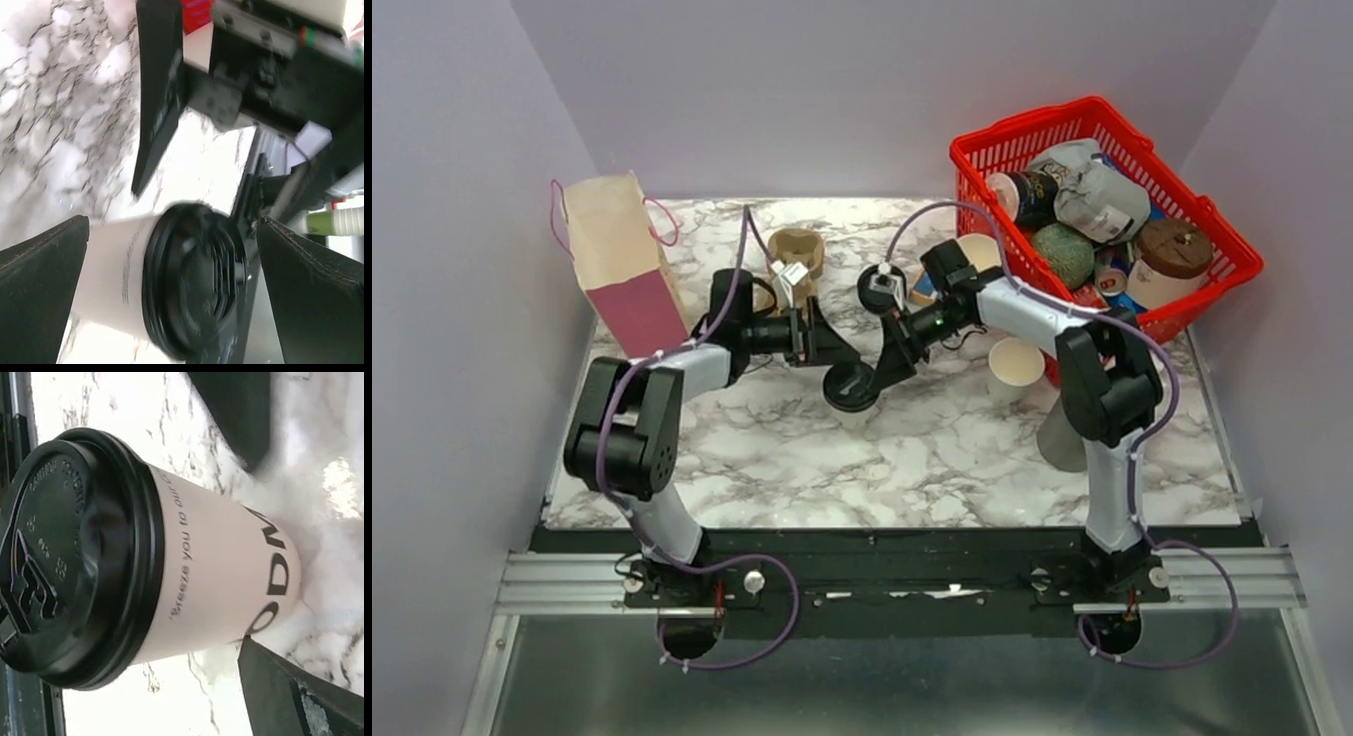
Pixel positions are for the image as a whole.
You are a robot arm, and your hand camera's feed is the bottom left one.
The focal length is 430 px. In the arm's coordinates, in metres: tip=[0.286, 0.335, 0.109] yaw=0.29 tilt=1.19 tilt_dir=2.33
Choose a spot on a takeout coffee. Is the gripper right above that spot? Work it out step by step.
Takeout coffee: pixel (142, 562)
Spot straight below the gripper: (116, 654)
Error right in the image: about 0.030 m
Error up in the image: about 0.027 m
Image right, in the arm's axes = (cos(yaw), sin(yaw)) = (cos(0.29), sin(0.29)) = (0.958, 0.286)
Image up, in the arm's axes = (-sin(yaw), cos(yaw)) = (-0.286, 0.958)
Move = error right * image right + error up * image up = 0.030 * (0.958, 0.286) + 0.027 * (-0.286, 0.958) = (0.021, 0.034) m
Goal = tip + move = (0.286, 0.335) + (0.021, 0.034) = (0.307, 0.369) m
Length of the move = sqrt(0.021^2 + 0.034^2) = 0.040 m
Lined up (within 0.02 m)? 0.040 >= 0.02, so no
